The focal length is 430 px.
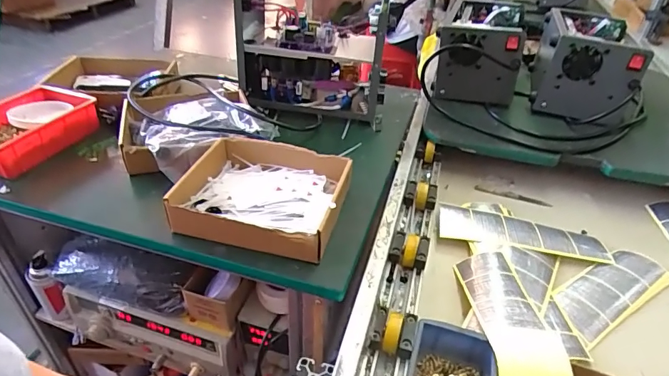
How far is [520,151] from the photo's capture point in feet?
2.69

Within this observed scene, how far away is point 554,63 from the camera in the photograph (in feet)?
2.87

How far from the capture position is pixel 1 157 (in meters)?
0.65

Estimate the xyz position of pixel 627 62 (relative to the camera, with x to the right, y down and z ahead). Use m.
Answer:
(0.570, -0.244, 0.836)

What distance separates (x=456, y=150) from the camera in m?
0.88

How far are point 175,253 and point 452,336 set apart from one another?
0.37 meters

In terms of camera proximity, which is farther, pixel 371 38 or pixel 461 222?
pixel 371 38

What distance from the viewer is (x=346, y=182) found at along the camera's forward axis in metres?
0.62

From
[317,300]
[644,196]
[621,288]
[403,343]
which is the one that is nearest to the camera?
[403,343]

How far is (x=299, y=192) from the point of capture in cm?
64.8

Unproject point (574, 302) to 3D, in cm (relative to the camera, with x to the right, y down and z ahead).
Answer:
(34.6, 16.5, 61.5)

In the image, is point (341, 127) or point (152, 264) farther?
point (341, 127)

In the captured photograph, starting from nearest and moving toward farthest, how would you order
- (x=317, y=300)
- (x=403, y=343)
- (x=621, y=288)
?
(x=403, y=343)
(x=317, y=300)
(x=621, y=288)

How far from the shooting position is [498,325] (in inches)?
20.61

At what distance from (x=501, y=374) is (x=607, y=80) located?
0.69 meters

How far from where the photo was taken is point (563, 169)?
2.935 feet

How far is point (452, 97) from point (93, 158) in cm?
74.5

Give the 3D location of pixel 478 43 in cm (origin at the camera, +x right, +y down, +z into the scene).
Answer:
(30.2, -30.4, 90.4)

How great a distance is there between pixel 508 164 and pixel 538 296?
0.37 m

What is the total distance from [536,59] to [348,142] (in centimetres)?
63.7

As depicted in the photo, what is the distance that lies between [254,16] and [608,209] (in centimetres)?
78.5

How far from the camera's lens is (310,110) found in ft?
2.86
